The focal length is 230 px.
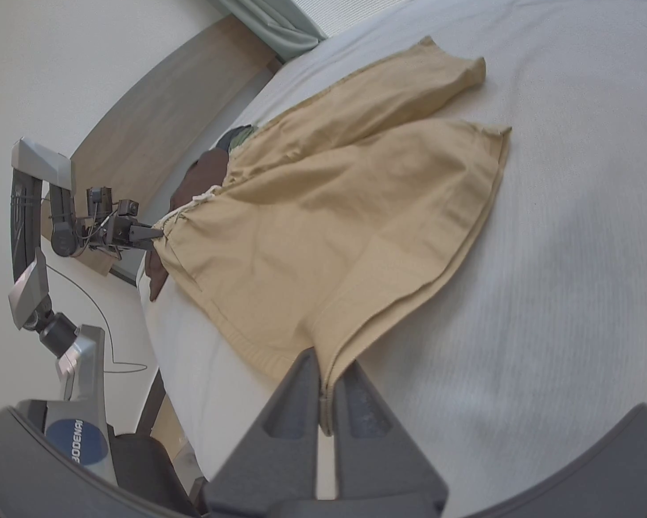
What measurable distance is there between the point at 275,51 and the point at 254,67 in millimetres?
181

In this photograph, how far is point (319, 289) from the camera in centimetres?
18.0

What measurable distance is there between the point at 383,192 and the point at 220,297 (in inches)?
8.05

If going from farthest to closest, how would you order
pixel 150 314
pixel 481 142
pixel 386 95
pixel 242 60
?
pixel 242 60 > pixel 150 314 > pixel 386 95 > pixel 481 142

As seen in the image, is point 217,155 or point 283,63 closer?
point 217,155

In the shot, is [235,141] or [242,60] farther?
[242,60]

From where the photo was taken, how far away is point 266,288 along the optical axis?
216 millimetres

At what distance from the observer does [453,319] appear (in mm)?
122

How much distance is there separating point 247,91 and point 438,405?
4.589 ft

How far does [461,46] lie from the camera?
0.690ft

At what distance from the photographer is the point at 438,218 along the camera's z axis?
0.397 ft

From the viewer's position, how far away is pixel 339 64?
0.464 meters

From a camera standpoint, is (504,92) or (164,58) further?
(164,58)

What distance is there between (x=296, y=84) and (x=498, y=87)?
62.3cm

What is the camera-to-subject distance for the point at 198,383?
0.784 feet

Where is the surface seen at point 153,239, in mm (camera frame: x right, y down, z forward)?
(-305, -27, 353)

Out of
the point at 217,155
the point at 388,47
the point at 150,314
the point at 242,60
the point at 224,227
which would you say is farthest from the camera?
the point at 242,60

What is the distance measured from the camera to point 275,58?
1.049 m

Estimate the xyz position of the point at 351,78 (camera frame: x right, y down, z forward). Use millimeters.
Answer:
(52, -326, 340)

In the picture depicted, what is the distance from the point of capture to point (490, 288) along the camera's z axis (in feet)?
0.373

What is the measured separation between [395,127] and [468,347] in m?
0.209

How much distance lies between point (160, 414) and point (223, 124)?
159.5cm

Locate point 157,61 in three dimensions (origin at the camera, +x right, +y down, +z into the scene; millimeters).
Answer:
(-799, -898, 685)
